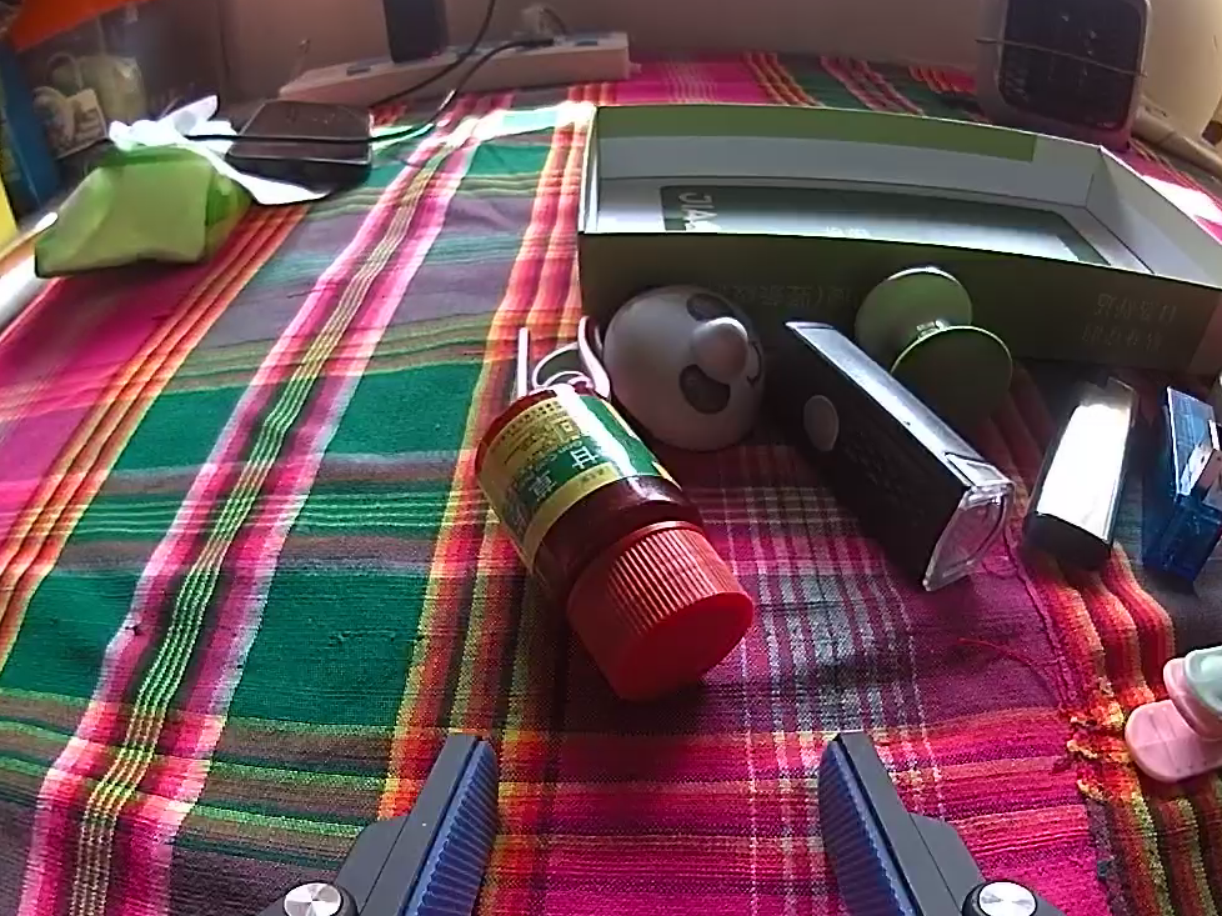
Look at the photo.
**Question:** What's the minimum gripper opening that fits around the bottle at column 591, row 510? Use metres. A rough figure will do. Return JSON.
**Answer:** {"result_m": 0.03}

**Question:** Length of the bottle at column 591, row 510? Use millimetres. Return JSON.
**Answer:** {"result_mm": 61}

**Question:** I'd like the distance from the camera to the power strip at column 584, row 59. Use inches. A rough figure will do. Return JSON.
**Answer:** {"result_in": 18}

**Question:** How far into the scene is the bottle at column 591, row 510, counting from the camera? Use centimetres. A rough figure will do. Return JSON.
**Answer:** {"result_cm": 13}

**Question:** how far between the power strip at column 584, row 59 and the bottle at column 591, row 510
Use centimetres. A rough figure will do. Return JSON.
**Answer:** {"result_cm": 46}

